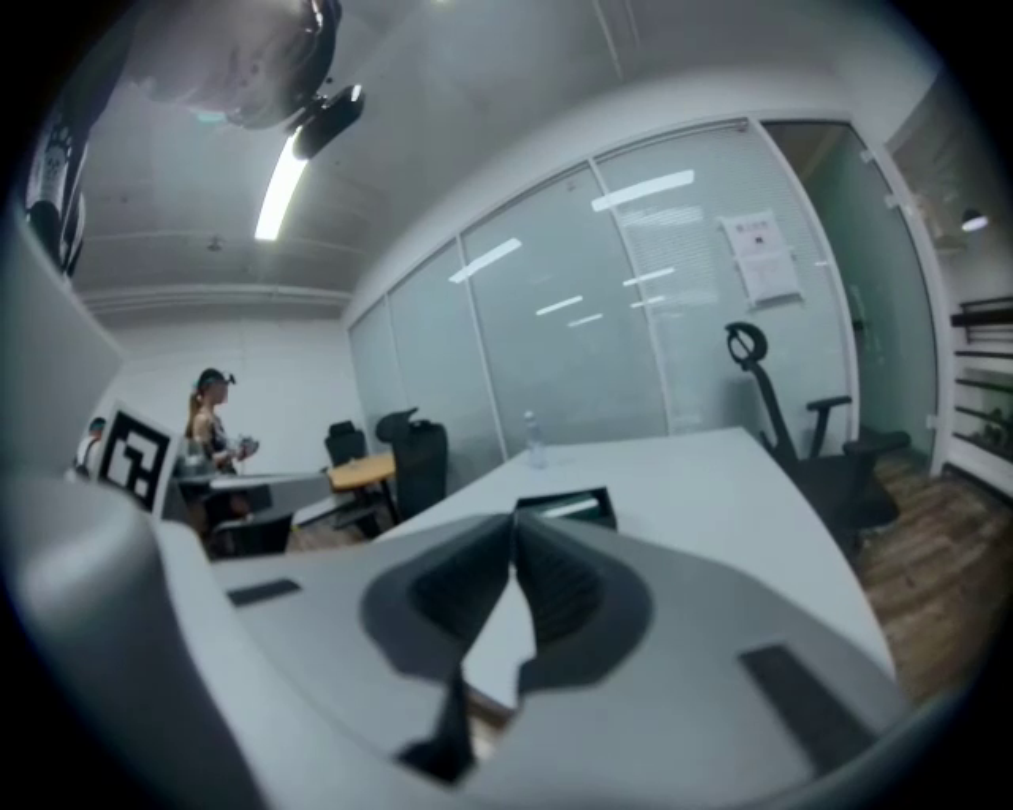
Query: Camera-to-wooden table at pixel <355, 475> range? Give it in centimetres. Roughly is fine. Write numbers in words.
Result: One hundred fifty-one centimetres
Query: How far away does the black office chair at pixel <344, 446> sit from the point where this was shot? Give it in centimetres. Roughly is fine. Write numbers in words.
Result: Two hundred seventy-one centimetres
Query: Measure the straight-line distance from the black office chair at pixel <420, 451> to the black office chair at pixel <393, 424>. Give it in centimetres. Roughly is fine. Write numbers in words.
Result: Eighteen centimetres
